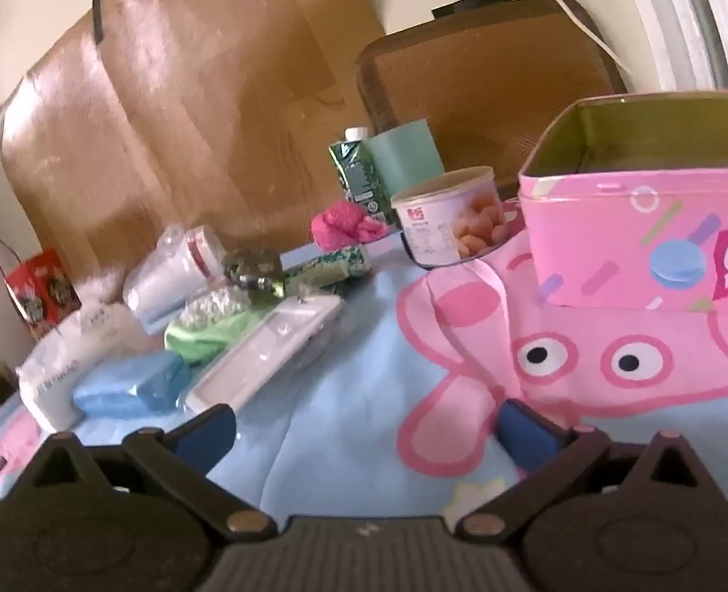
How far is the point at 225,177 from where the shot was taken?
583mm

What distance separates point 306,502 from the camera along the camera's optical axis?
6.34 inches

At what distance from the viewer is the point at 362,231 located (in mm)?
448

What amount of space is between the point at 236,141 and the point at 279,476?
515mm

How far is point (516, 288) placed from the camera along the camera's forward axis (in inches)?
8.42

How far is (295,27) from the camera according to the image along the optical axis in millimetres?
462

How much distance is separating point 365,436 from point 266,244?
499 millimetres

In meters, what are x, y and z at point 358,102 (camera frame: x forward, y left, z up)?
(0.511, 0.008, 0.271)

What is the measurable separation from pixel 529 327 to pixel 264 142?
19.70 inches

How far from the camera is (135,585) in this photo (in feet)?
0.125

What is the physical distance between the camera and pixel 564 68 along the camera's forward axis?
432 mm

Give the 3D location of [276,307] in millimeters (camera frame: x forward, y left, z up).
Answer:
(308, 69, -9)

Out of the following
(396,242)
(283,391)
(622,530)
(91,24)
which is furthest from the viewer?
(91,24)

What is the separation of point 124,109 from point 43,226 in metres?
0.353

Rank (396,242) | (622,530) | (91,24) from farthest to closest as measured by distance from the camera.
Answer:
(91,24), (396,242), (622,530)

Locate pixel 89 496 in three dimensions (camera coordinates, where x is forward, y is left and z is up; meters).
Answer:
(0.053, 0.050, -0.036)

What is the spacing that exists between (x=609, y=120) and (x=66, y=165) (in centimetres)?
86.0

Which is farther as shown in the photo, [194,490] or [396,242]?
[396,242]

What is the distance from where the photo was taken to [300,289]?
1.029ft

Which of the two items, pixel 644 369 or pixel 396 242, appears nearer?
pixel 644 369

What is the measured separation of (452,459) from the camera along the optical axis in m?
0.142

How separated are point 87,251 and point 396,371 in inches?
29.52
